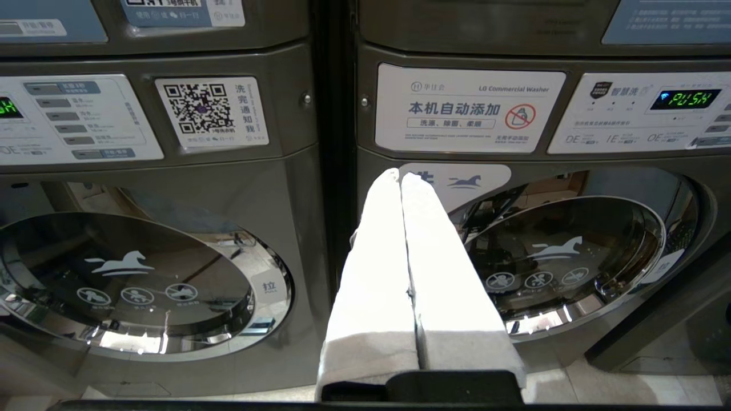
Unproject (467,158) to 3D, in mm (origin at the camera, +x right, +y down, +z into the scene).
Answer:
(124, -63, 455)

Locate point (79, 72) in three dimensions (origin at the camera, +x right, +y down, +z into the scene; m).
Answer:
(-0.264, -0.127, 0.343)

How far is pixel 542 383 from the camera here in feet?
3.625

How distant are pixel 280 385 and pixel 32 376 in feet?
1.929

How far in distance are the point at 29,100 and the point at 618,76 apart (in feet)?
1.910

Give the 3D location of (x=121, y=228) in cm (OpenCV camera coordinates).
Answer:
(-34.8, 2.7, 53.2)

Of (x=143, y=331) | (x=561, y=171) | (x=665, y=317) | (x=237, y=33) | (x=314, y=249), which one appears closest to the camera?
(x=237, y=33)

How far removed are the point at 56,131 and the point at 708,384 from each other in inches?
65.00

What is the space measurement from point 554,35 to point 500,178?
0.183 metres

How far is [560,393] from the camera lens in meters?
1.088

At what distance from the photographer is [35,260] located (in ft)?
1.882

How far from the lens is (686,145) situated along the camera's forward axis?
1.501 feet

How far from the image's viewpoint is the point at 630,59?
14.50 inches

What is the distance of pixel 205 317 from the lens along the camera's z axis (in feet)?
2.417

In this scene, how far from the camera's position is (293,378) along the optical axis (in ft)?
3.308

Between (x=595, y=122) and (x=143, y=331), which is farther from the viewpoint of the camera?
(x=143, y=331)

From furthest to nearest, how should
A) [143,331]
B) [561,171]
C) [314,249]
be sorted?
[143,331] > [314,249] > [561,171]

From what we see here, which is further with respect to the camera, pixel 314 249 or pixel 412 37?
pixel 314 249

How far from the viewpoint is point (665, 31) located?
0.345 meters

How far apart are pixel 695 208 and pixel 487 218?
33.3 cm

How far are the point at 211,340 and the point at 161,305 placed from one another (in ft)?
0.471

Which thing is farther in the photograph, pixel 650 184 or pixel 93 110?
pixel 650 184

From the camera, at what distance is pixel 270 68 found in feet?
1.213
